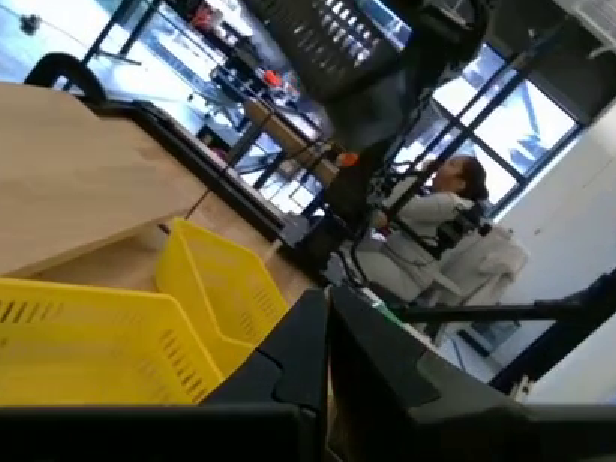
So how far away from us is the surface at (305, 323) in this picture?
86 millimetres
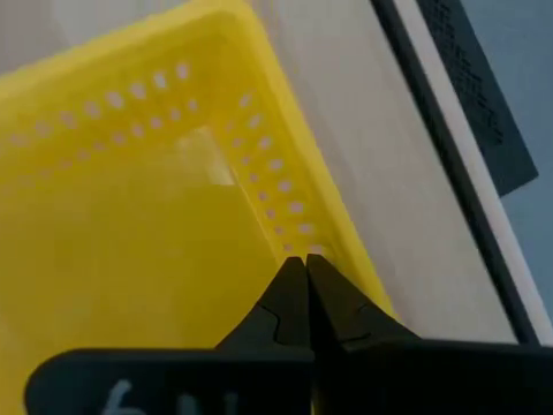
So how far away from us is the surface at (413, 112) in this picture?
177 millimetres
